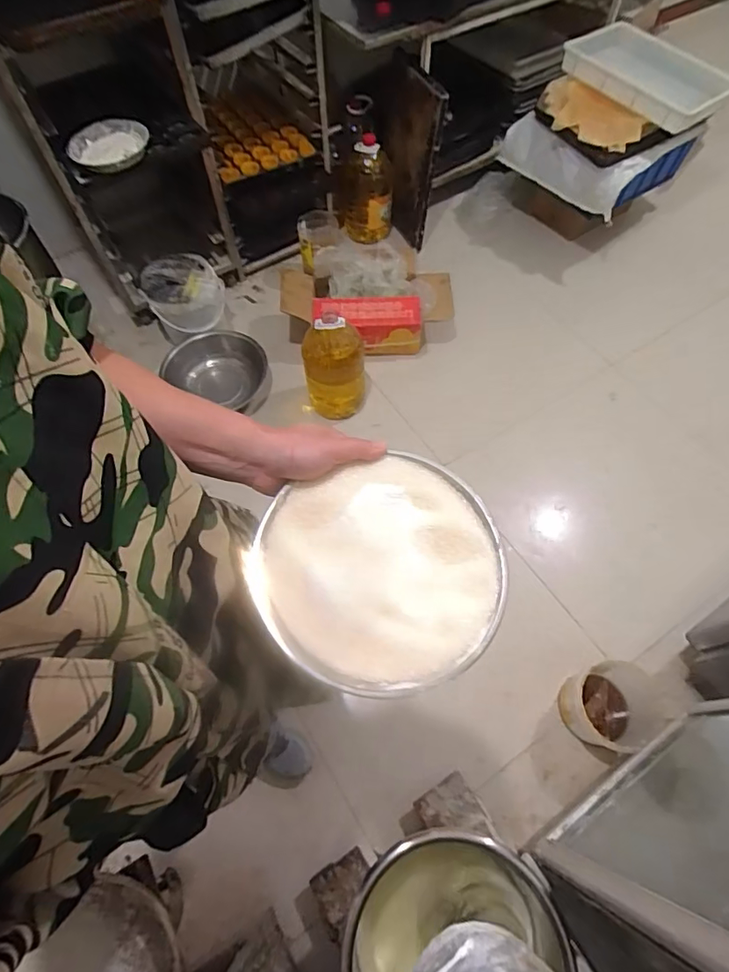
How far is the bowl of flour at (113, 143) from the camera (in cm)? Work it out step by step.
Endpoints: (66, 147), (149, 139)
Real span ≈ 25.0 cm
Span in pixels = √((149 - 66)² + (147 - 139)²) = 83 px
Focal length ≈ 500 px
Distance from the camera = focal length · real span / span in pixels = 500 · 25.0 / 83 = 150.6 cm
